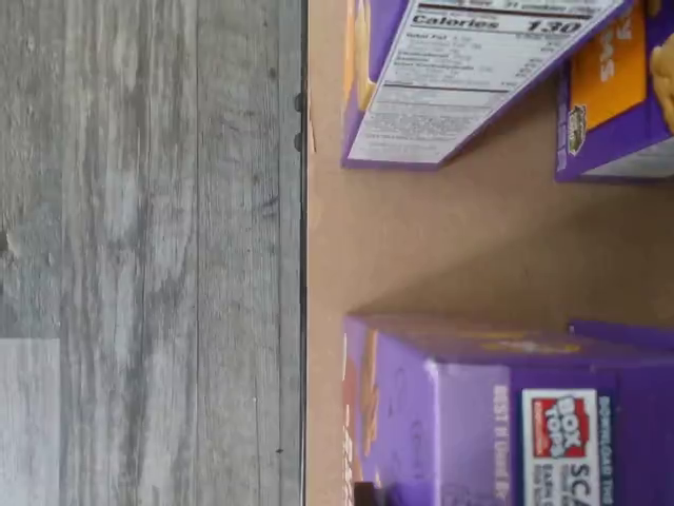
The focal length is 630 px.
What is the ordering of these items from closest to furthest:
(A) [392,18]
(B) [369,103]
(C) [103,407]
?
(A) [392,18] → (B) [369,103] → (C) [103,407]

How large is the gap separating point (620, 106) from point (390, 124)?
0.10 metres

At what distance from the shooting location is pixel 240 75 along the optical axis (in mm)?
376

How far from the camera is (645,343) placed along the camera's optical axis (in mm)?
241

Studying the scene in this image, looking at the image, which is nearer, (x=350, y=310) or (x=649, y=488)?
(x=649, y=488)

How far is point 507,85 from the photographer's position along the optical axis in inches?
7.06

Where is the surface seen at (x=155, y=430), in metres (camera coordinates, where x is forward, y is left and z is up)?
(0.364, 0.109, -0.095)

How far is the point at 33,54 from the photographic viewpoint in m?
0.37

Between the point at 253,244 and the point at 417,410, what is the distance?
0.873 ft

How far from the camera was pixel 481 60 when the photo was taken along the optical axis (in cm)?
16.0

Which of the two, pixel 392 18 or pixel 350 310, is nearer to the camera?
pixel 392 18

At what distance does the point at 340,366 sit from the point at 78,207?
18.1cm

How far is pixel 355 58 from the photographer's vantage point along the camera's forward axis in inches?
8.56

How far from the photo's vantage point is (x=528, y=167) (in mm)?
313

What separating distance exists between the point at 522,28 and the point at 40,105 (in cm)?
31.3

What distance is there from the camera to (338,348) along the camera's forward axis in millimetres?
305

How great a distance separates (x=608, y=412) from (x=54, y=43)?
368 mm

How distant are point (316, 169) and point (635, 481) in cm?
22.7

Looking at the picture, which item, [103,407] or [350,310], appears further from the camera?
[103,407]

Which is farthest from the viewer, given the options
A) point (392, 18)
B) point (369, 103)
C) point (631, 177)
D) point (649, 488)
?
point (631, 177)

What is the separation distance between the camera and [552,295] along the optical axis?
0.31 meters

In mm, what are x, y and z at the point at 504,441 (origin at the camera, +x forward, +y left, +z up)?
(105, -26, -29)

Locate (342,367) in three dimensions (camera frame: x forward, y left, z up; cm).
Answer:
(30.3, 0.2, -4.9)
